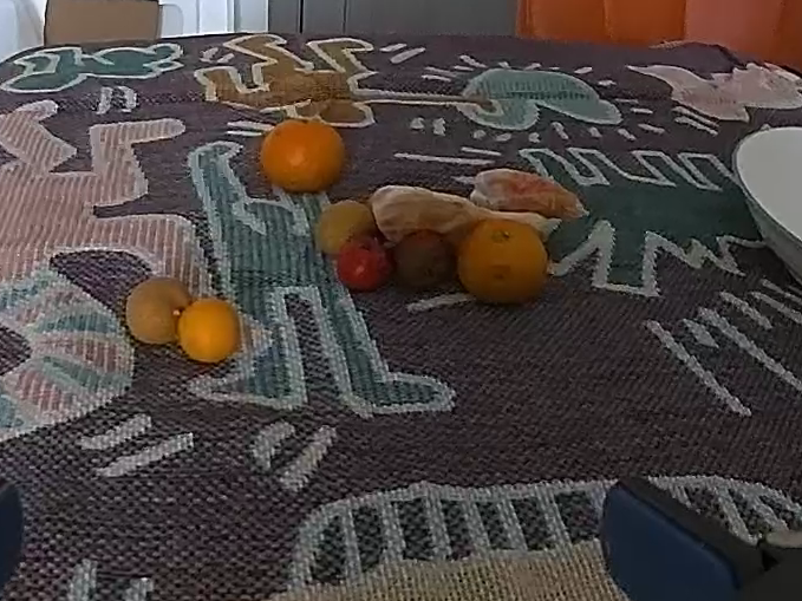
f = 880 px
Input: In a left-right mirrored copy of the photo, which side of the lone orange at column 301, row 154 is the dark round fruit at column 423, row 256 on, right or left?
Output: left
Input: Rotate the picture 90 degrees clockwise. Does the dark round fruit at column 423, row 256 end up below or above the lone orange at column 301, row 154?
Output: below
